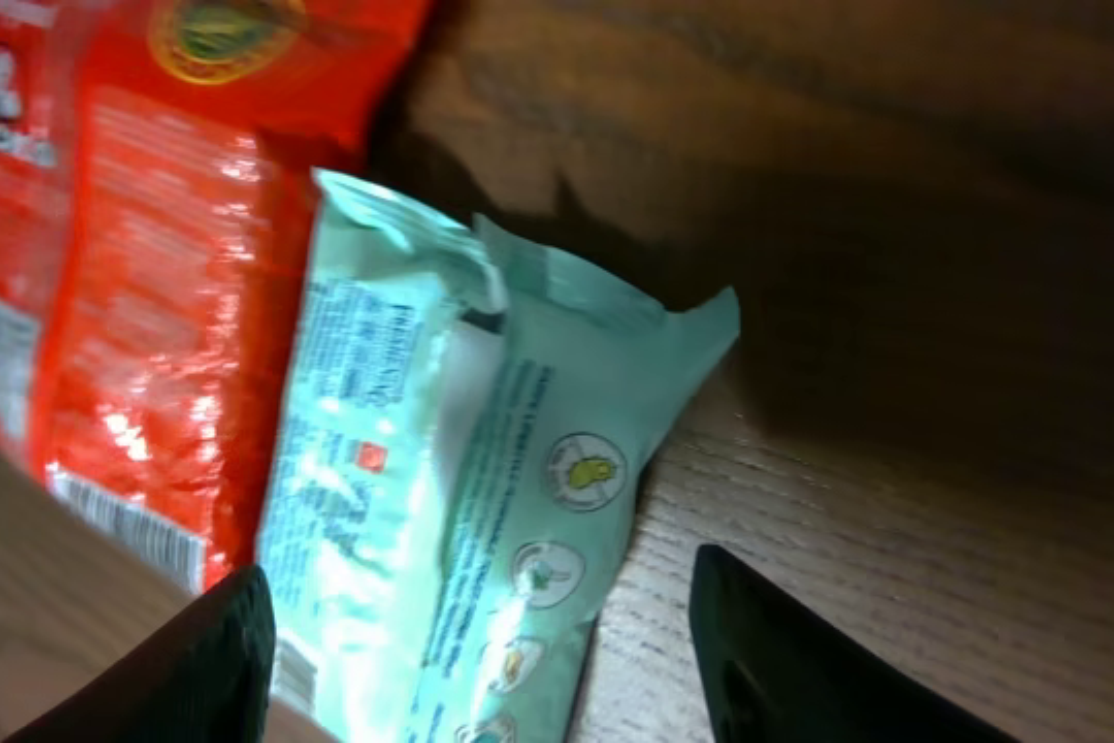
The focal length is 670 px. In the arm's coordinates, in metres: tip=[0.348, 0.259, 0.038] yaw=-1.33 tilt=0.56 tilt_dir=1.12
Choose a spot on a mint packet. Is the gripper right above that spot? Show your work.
Mint packet: at (471, 475)
Going straight down, the gripper lands at: (515, 567)
Gap right in the picture ≈ -0.008 m
Gap up in the picture ≈ 0.015 m
Picture right, in the arm's axes = (cos(yaw), sin(yaw)) = (cos(-1.33), sin(-1.33)) = (0.238, -0.971)
Picture up, in the arm's axes = (-sin(yaw), cos(yaw)) = (0.971, 0.238)
Move = gap right × picture right + gap up × picture up = -0.008 × (0.238, -0.971) + 0.015 × (0.971, 0.238) = (0.013, 0.011) m
Goal = tip + move = (0.348, 0.259) + (0.013, 0.011) = (0.361, 0.270) m
Length of the move = √(0.013² + 0.011²) = 0.017 m
Lined up (within 0.02 m)? 0.017 < 0.02, so yes
